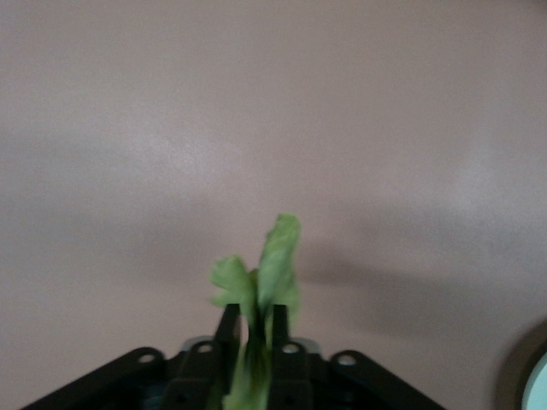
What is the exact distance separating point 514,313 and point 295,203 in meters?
0.25

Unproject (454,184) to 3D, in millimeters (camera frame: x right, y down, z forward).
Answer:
(178, -25, 329)

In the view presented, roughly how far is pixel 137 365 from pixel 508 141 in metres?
0.37

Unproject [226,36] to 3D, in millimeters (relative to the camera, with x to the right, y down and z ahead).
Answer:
(-50, -174, 331)

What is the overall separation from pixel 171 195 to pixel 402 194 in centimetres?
23.6

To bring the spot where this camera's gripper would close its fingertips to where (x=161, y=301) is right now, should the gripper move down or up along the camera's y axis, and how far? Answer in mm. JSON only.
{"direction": "down", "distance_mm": 37}

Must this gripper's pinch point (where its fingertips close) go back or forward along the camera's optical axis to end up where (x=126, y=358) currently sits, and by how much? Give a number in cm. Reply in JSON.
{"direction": "back", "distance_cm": 5.3}

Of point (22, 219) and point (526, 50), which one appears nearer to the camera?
point (526, 50)

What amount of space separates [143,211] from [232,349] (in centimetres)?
24.9

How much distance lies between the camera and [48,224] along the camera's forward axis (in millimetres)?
353

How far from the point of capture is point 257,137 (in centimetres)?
33.6

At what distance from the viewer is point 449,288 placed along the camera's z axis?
33.5 cm

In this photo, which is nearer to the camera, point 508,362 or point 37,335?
point 508,362

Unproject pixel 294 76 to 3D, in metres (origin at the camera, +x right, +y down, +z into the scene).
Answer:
(0.018, -0.132, 0.330)

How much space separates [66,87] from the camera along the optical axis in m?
0.34

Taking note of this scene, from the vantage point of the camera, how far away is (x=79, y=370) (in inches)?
14.27

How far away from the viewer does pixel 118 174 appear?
346mm

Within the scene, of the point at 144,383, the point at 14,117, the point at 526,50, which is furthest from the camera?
the point at 14,117

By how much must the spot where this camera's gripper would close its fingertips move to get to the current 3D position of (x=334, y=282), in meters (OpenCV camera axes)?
(0.070, 0.014, 0.177)

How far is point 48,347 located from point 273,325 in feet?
1.15

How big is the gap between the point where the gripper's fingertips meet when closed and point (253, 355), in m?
0.01

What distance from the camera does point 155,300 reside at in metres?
0.35

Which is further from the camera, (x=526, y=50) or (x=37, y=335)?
(x=37, y=335)

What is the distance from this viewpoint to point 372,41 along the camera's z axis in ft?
1.06

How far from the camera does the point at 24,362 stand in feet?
1.20

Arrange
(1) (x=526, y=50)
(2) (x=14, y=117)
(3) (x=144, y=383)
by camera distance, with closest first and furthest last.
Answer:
(3) (x=144, y=383)
(1) (x=526, y=50)
(2) (x=14, y=117)
